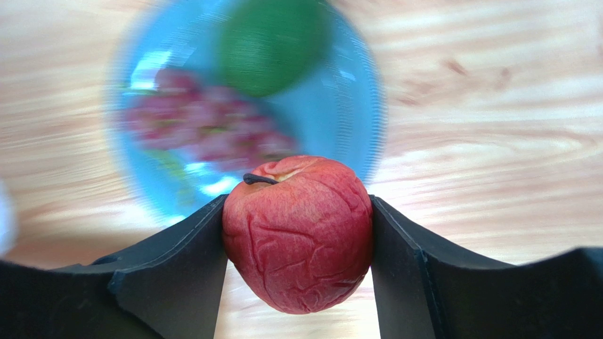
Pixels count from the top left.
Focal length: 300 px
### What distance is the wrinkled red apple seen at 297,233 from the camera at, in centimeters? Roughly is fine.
11 centimeters.

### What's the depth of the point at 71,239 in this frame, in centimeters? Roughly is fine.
30 centimeters.

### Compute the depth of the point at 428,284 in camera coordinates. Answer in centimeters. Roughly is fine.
7 centimeters.

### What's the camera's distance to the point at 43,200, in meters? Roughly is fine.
0.30 meters.

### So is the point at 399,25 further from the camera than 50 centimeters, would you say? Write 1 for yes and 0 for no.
0

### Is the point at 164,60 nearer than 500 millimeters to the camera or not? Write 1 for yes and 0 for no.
1

